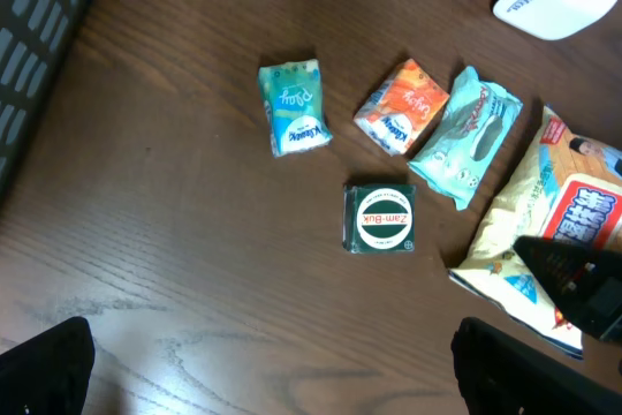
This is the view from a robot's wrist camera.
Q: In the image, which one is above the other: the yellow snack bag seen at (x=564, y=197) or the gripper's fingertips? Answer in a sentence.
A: The yellow snack bag seen at (x=564, y=197) appears above the gripper's fingertips in the image.
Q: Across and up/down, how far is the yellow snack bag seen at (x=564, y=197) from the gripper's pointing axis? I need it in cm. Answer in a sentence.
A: The alignment correction needed for the yellow snack bag seen at (x=564, y=197) in the end effector's frame is 27.7 centimetres to the right and 7.2 centimetres down.
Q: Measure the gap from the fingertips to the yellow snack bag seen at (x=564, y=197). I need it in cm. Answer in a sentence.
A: The gap between the jaw tips and the yellow snack bag seen at (x=564, y=197) is about 37.9 centimetres.
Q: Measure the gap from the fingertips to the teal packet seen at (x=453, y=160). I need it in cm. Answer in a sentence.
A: The gap between the jaw tips and the teal packet seen at (x=453, y=160) is about 30.7 centimetres.
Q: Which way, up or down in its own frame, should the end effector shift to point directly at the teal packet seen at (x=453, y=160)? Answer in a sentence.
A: For pointing at the teal packet seen at (x=453, y=160), the required vertical shift in the end effector's frame is down.
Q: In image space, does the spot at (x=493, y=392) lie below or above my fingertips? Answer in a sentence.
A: In the photo, the spot at (x=493, y=392) is below the fingertips.
